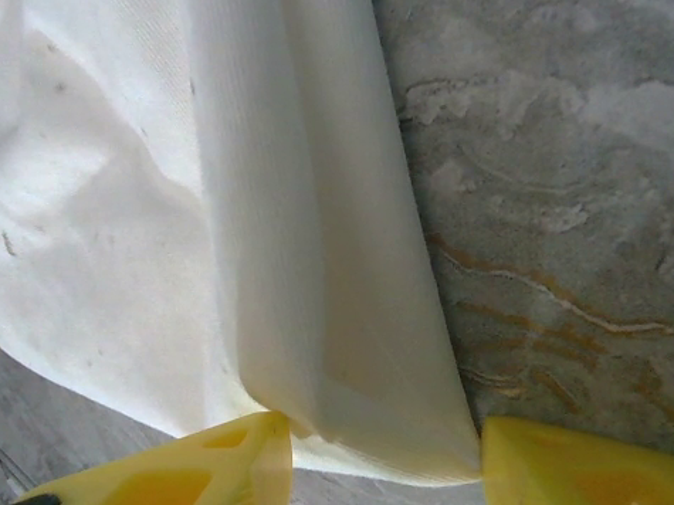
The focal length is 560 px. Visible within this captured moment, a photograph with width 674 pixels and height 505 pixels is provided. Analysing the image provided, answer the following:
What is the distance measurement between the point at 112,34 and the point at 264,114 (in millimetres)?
51

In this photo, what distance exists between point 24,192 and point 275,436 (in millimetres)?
113

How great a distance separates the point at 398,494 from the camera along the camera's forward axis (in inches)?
4.65

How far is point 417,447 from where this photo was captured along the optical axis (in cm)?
9.1

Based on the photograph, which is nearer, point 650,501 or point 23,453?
point 650,501

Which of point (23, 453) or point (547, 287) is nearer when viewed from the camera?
point (547, 287)

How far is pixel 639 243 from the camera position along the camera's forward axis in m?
0.061

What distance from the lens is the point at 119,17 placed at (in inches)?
4.22

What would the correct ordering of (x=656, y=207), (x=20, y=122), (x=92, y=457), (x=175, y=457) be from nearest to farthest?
(x=656, y=207), (x=175, y=457), (x=20, y=122), (x=92, y=457)

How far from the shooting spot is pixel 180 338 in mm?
133

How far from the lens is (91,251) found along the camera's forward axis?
148 mm

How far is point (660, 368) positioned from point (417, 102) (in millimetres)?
46

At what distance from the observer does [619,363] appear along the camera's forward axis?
6.9 cm

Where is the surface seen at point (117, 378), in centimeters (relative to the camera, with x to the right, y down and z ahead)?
(-5.9, 3.4, 15.8)

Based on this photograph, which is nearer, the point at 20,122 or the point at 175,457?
the point at 175,457

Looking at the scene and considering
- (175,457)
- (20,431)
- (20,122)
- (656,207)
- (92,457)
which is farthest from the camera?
(20,431)

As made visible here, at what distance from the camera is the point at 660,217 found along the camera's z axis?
0.058 metres

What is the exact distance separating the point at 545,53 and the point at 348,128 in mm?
28

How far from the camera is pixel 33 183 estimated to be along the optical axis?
0.154 metres

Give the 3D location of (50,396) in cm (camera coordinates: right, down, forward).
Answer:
(-16.6, 8.3, 34.0)

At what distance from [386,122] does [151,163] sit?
6.4 centimetres

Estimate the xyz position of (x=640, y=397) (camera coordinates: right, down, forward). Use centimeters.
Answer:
(3.9, 1.9, 6.9)

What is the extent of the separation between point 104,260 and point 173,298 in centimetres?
2.7
